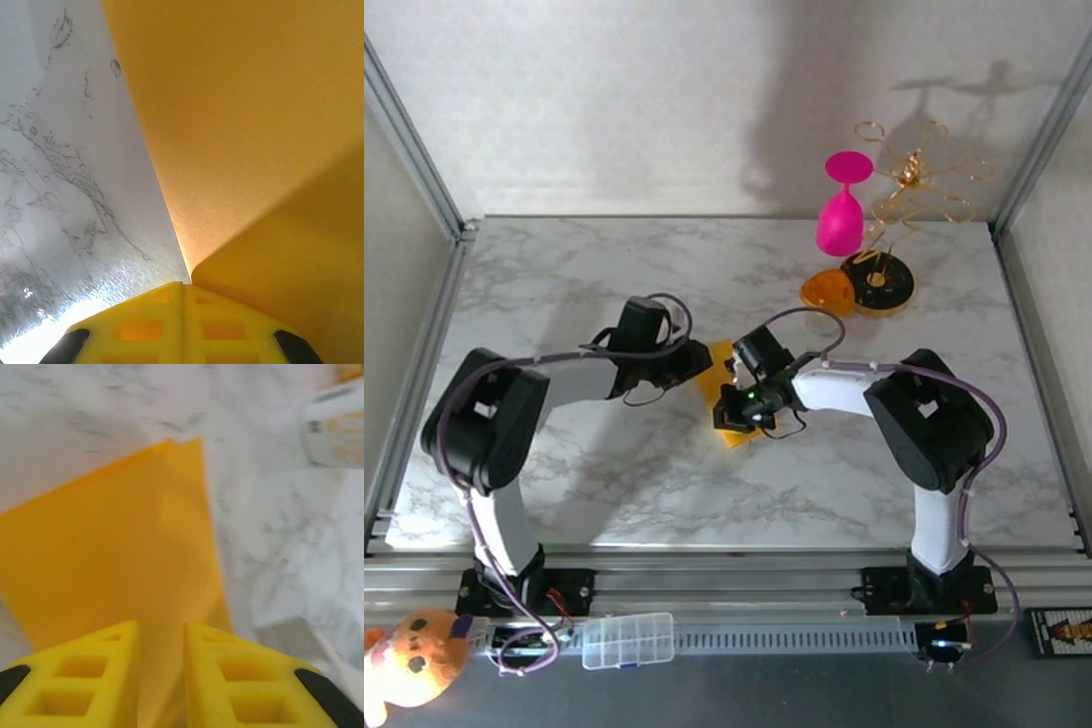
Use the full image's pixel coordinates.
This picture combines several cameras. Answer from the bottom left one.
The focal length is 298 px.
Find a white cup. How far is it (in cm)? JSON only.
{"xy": [358, 421], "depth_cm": 20.5}
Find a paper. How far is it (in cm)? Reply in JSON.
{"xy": [108, 547], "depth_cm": 12.1}
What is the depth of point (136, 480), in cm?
12.8
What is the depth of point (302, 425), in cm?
23.5
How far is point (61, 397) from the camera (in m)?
0.102
